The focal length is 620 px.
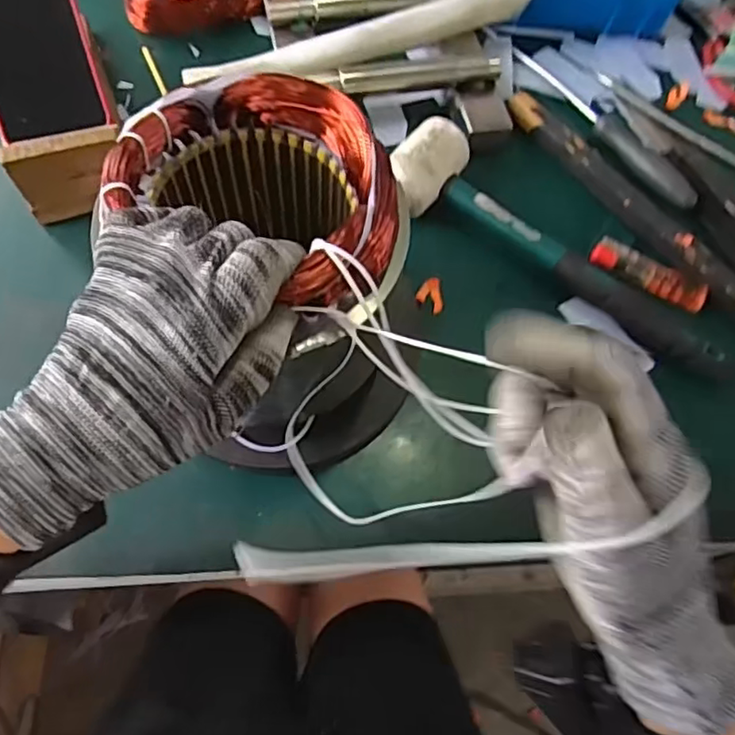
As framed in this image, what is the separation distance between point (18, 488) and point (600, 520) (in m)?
0.202

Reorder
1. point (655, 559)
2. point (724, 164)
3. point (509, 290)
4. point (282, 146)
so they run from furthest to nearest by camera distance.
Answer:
point (724, 164) > point (509, 290) > point (282, 146) > point (655, 559)

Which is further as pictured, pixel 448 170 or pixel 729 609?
pixel 729 609

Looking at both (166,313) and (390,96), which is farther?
(390,96)

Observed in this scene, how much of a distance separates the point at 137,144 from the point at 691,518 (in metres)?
0.275

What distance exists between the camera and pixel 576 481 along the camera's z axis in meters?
0.201

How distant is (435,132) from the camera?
46.7cm

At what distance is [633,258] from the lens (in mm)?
469

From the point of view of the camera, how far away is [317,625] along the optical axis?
580 millimetres

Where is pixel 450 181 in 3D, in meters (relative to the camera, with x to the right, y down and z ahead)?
(0.062, -0.141, 0.473)

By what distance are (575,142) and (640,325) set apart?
6.37 inches

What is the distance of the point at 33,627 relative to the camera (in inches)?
36.95

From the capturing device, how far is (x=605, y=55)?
1.909ft

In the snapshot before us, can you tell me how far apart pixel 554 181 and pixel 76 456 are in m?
0.420

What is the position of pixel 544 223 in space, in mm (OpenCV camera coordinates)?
(140, -115, 501)

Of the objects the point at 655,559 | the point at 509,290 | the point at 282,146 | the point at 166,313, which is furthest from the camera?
the point at 509,290

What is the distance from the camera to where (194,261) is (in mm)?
242

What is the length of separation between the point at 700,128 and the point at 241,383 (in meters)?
0.490

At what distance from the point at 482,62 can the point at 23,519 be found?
1.539 feet

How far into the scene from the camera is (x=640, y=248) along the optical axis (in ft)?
1.579

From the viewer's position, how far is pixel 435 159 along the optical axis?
0.459 meters

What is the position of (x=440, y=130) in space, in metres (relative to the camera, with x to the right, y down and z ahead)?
(0.054, -0.178, 0.468)
